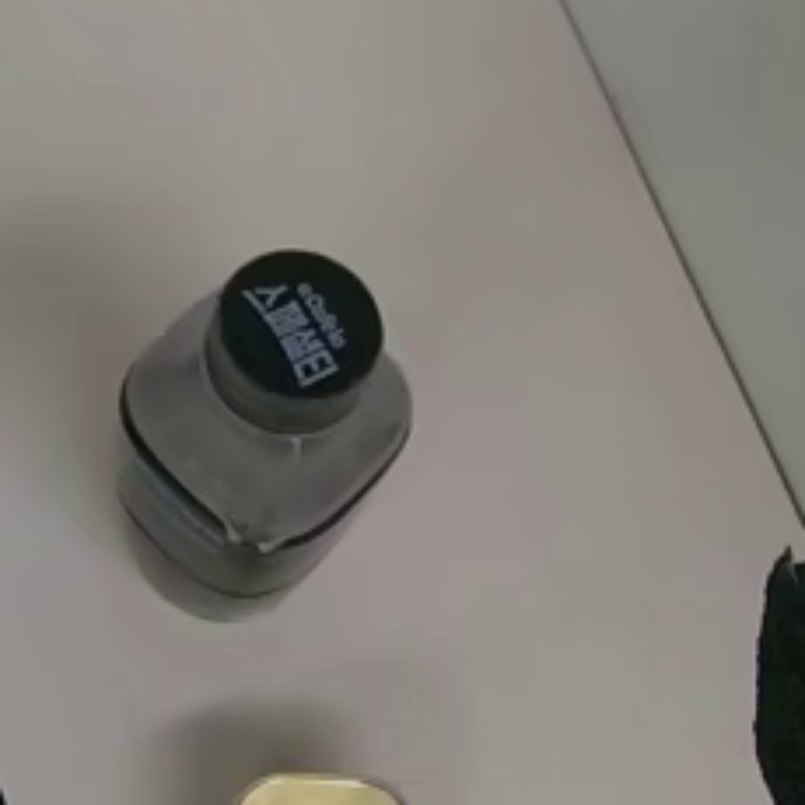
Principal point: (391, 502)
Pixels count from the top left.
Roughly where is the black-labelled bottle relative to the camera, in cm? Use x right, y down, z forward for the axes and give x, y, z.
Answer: -2.8, -2.1, 31.3
